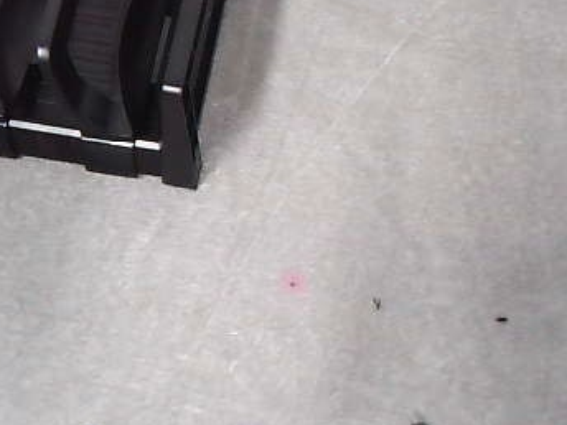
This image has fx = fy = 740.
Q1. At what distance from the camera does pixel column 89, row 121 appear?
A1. 31.1 cm

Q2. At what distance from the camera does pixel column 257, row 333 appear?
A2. 31.5 cm

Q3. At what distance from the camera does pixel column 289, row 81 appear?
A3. 36.5 cm

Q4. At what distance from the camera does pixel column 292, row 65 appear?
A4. 36.9 cm

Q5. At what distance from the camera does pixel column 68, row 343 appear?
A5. 30.9 cm

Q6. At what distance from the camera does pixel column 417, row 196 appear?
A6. 34.4 cm

